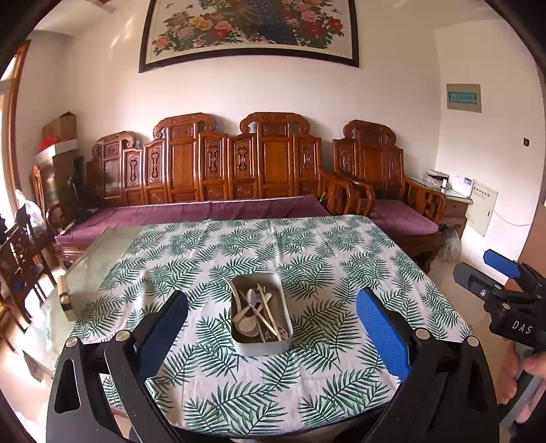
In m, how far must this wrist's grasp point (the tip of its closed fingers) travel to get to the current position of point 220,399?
0.325

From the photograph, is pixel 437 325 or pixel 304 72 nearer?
pixel 437 325

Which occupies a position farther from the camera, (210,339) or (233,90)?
(233,90)

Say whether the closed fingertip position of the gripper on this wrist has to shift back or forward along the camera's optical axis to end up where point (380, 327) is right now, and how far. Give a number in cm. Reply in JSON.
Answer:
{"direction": "back", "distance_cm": 4.4}

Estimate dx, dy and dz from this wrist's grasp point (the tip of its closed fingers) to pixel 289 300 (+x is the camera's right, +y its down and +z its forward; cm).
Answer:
(4.3, 14.3, 39.6)

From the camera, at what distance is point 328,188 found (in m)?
1.347

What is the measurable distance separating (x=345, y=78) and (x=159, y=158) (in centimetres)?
163.8

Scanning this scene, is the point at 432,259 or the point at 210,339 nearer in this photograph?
the point at 210,339

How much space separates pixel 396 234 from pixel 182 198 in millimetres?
1522

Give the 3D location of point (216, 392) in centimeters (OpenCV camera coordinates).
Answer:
(-10.4, 29.9, 29.5)

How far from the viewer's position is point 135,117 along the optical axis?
1279 millimetres

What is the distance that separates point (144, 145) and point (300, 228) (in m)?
1.427

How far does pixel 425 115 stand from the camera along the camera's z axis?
4.697 feet

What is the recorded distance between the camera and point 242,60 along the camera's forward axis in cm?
119.8

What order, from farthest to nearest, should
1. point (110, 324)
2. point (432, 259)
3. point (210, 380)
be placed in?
1. point (432, 259)
2. point (110, 324)
3. point (210, 380)

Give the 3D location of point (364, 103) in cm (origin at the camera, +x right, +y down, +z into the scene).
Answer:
(77.7, -108.5, 140.3)

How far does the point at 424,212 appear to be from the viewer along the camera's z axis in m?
1.338

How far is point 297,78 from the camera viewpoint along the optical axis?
1301mm

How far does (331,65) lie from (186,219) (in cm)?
161.9

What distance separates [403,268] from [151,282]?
839mm

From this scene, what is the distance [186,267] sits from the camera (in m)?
0.633

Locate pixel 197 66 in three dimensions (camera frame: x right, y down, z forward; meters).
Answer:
(-0.584, -1.291, 1.175)

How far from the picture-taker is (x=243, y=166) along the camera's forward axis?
149.4cm

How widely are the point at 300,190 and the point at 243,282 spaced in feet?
3.830

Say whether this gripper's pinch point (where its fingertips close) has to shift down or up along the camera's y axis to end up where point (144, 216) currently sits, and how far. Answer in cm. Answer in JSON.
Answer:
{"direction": "up", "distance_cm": 13.9}

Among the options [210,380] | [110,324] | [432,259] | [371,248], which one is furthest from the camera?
[432,259]

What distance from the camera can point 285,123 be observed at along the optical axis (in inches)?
56.06
